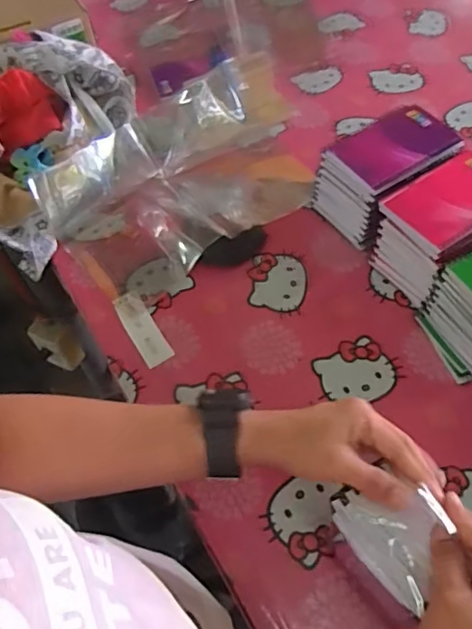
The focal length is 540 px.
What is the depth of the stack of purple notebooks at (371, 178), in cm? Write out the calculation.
Opposite edges: (427, 111), (325, 219)
Actual span: about 18.0 cm
Apparent span = sqrt((427 - 325)^2 + (219 - 111)^2) = 149 px
Distance from the camera = focal length * actual span / apparent span = 540 * 18.0 / 149 = 65.2 cm
